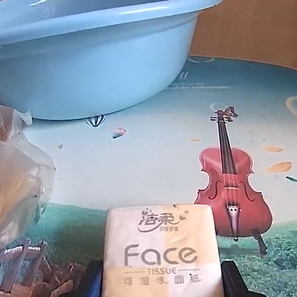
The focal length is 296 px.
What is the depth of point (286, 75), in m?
0.30
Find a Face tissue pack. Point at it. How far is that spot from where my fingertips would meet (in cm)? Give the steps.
Where the fingertips would meet: pixel (163, 271), depth ≈ 12.9 cm
Face tissue pack: pixel (160, 273), depth ≈ 10.8 cm
Forward = object depth − fingertip depth = 10.8 − 12.9 = -2.1 cm
Right of the fingertips ≈ -0.1 cm
Down from the fingertips ≈ -0.5 cm
Straight-line distance = √(forward² + right² + down²) = √((-2.1)² + (-0.1)² + (-0.5)²) = 2.2 cm
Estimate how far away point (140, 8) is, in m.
0.14
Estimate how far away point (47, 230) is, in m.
0.16
